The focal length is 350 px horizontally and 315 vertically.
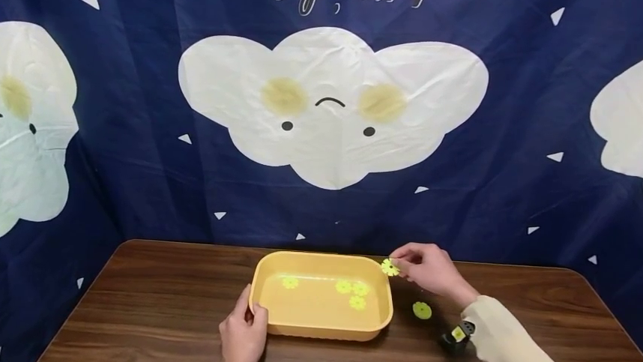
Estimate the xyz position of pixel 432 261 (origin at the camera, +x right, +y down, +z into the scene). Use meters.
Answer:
(0.173, 0.139, 0.568)

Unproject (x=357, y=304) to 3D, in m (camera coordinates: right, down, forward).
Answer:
(0.068, 0.258, 0.681)

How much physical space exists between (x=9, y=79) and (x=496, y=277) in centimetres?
95.6

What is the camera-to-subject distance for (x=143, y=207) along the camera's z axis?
2.330ft

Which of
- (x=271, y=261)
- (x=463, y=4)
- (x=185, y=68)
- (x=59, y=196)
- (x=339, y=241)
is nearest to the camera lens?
(x=463, y=4)

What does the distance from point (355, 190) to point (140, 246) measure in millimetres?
502

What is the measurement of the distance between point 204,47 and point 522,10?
0.43 metres

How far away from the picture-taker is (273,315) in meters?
0.63

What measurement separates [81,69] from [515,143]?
71.8 centimetres

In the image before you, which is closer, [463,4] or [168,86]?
[463,4]

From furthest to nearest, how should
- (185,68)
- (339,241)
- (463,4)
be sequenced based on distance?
(339,241) > (185,68) > (463,4)

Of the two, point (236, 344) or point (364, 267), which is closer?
point (236, 344)

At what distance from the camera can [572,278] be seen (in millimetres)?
776

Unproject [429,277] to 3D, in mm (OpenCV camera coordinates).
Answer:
(164, 162, 556)

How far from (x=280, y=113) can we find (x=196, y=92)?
0.446 feet

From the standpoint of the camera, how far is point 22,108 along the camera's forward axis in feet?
1.66

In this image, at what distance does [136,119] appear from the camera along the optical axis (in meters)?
0.59

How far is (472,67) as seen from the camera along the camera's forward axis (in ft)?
1.63

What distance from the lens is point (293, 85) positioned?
52.7cm

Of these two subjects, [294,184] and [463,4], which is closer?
[463,4]

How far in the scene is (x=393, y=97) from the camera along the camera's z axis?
527mm

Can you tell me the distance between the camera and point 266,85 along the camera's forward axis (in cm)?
52.7

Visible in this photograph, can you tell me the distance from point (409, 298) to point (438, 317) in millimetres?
61
